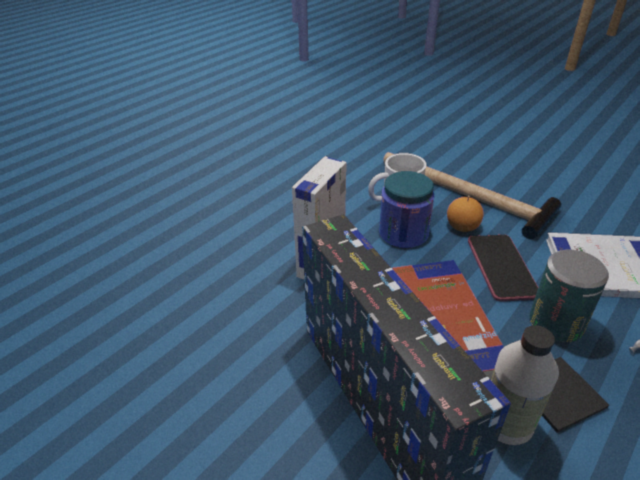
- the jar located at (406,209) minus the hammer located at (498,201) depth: -125 millimeters.
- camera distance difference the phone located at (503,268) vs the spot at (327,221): 197 millimeters.
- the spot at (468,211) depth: 877 millimeters.
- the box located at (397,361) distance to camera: 481 millimeters.
